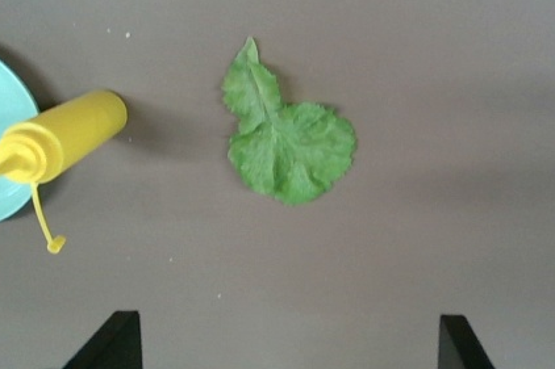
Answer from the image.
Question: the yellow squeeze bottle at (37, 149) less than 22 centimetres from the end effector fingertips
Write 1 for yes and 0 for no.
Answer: 0

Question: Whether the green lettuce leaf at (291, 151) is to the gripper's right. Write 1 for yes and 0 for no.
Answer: 0

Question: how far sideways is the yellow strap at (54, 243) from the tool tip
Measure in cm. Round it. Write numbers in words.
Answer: left by twenty centimetres

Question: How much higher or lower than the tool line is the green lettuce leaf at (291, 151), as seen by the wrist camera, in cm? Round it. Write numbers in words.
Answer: up by one centimetre

